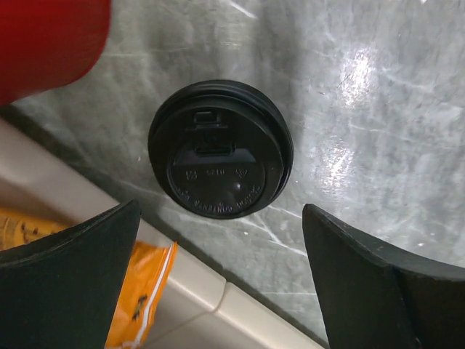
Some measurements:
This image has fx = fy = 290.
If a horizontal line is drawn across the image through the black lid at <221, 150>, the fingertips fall below it.
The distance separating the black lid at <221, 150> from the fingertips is 3.4 centimetres.
